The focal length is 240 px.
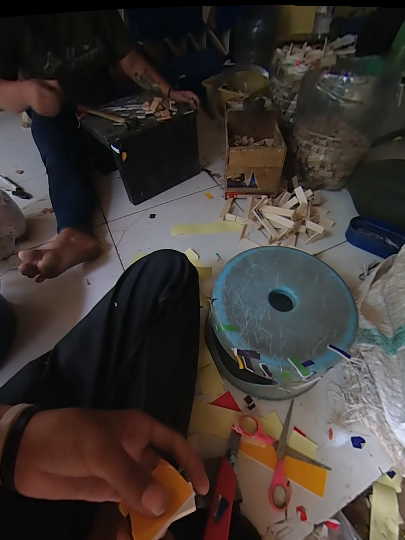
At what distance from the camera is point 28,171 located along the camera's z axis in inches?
39.26

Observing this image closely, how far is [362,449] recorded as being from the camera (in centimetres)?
40.3

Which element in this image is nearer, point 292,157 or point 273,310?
point 273,310

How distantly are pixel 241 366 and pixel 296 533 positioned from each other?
0.25 meters

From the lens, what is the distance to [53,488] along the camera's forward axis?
20.0 centimetres

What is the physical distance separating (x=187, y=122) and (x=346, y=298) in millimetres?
673

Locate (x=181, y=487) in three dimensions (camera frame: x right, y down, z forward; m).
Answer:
(-0.016, 0.167, 0.186)

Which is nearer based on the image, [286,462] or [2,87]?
[286,462]

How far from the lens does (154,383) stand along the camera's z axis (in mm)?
363

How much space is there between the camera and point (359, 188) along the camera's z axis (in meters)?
0.72

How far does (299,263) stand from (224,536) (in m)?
0.40

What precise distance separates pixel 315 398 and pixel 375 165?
2.160ft

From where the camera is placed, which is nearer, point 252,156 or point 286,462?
point 286,462

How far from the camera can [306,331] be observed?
0.36m

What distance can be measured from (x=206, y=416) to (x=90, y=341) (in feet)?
0.80

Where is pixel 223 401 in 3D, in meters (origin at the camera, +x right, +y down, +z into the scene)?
(0.039, 0.245, 0.450)

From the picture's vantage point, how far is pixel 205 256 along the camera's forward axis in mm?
659

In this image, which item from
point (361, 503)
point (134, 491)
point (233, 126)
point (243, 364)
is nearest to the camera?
point (134, 491)

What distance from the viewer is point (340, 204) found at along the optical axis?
74.1cm

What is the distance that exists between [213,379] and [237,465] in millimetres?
136

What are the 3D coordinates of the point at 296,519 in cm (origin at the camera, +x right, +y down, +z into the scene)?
(13.9, 37.0, 35.8)

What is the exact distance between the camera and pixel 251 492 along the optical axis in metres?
0.38

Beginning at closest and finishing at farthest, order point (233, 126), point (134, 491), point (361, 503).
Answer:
point (134, 491) < point (361, 503) < point (233, 126)
